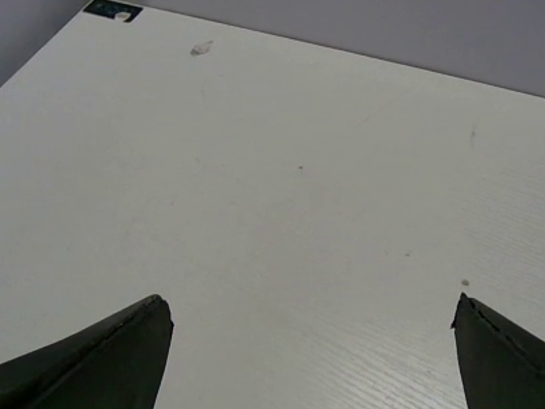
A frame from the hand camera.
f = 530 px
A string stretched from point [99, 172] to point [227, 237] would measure 20.4cm.
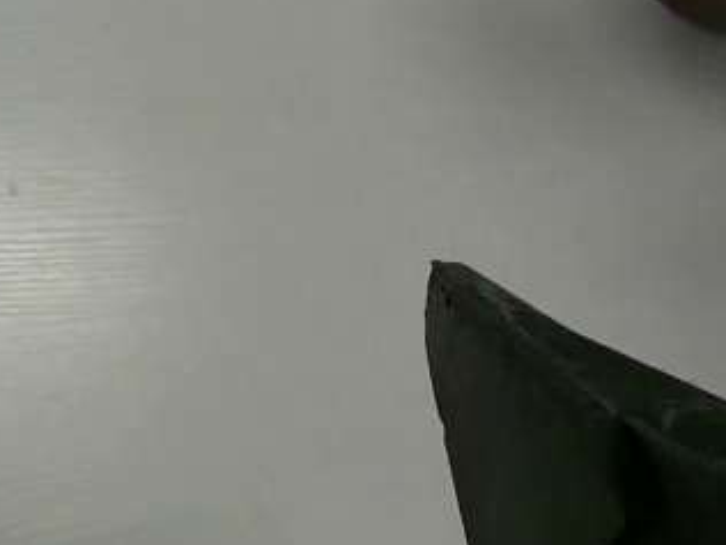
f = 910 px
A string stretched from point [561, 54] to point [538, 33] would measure 1.8cm.
